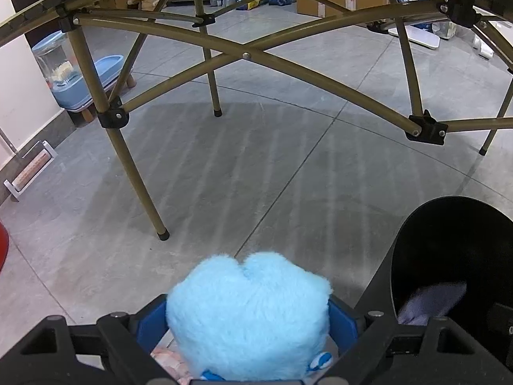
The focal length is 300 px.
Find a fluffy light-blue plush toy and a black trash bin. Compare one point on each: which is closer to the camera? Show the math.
Fluffy light-blue plush toy: at (255, 319), depth: about 11.0 cm
Black trash bin: at (452, 239), depth: about 31.4 cm
Comparison: 11.0 < 31.4
Closer to the camera: fluffy light-blue plush toy
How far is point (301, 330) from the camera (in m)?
0.110
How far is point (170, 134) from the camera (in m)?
0.803
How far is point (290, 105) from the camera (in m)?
0.830
